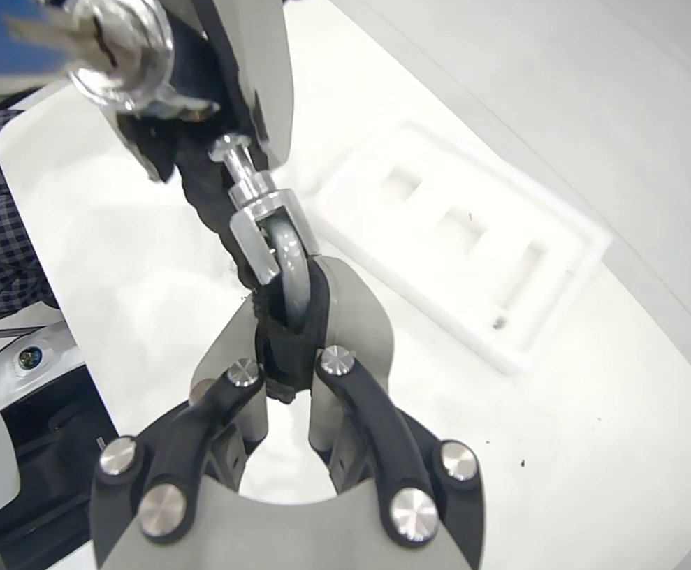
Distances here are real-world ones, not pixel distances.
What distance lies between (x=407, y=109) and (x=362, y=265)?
0.803 ft

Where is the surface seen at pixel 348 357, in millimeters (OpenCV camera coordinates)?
(0, 19, 90)

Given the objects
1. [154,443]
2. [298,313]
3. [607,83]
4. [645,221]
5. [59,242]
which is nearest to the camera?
[154,443]

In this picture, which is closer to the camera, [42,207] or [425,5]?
[42,207]

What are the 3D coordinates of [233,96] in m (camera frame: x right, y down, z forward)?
(-0.028, -0.047, 0.078)

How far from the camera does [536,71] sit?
1307 mm

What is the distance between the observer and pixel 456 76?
1275mm

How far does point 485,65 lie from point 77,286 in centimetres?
152.7

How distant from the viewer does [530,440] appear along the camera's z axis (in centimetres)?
39.2

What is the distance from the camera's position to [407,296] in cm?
41.0

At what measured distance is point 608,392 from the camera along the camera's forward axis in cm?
41.1

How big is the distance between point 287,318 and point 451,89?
1431mm

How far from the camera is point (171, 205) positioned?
427mm

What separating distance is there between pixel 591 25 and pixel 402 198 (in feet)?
5.50

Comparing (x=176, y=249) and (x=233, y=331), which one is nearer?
(x=233, y=331)

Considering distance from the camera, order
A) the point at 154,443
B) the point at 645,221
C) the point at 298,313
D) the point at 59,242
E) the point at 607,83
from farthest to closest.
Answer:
the point at 607,83 > the point at 645,221 > the point at 59,242 > the point at 298,313 > the point at 154,443

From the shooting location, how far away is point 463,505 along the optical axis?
0.215 feet

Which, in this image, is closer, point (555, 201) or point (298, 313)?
point (298, 313)

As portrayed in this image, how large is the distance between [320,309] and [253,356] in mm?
24

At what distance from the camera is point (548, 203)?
0.43m

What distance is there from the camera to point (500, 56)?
1.32 metres

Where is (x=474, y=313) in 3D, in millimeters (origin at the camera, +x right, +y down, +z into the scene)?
(141, 32, 391)

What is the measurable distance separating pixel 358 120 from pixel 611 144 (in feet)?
4.06
